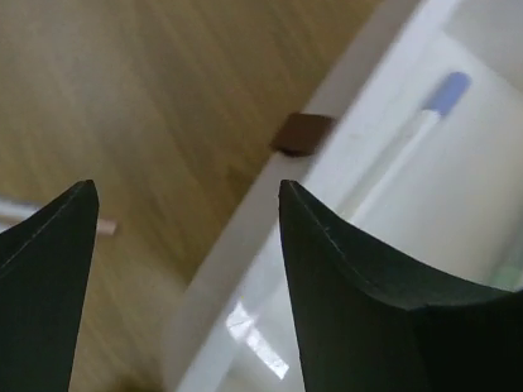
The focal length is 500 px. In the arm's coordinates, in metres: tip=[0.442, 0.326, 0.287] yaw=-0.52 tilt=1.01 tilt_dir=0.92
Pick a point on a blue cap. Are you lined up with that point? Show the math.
Blue cap: pixel (450, 93)
Spot straight below the gripper: (135, 192)
Gap right in the picture ~ 0.168 m
Gap up in the picture ~ 0.053 m
Picture right, in the arm's axes = (cos(yaw), sin(yaw)) = (cos(-0.52), sin(-0.52)) = (0.868, -0.497)
Picture up, in the arm's axes = (-sin(yaw), cos(yaw)) = (0.497, 0.868)
Move = gap right * picture right + gap up * picture up = 0.168 * (0.868, -0.497) + 0.053 * (0.497, 0.868) = (0.172, -0.037) m
Goal = tip + move = (0.442, 0.326) + (0.172, -0.037) = (0.614, 0.289) m
Length of the move = sqrt(0.172**2 + (-0.037)**2) = 0.176 m
Lined up (within 0.02 m)? 0.176 >= 0.02, so no
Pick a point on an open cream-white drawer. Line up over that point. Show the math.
Open cream-white drawer: pixel (368, 105)
Spot straight below the gripper: (135, 192)
Gap right in the picture ~ 0.082 m
Gap up in the picture ~ 0.034 m
Picture right, in the arm's axes = (cos(yaw), sin(yaw)) = (cos(-0.52), sin(-0.52)) = (0.868, -0.497)
Picture up, in the arm's axes = (-sin(yaw), cos(yaw)) = (0.497, 0.868)
Move = gap right * picture right + gap up * picture up = 0.082 * (0.868, -0.497) + 0.034 * (0.497, 0.868) = (0.088, -0.011) m
Goal = tip + move = (0.442, 0.326) + (0.088, -0.011) = (0.530, 0.315) m
Length of the move = sqrt(0.088**2 + (-0.011)**2) = 0.089 m
Lined up before moving (within 0.02 m)? 0.089 >= 0.02, so no
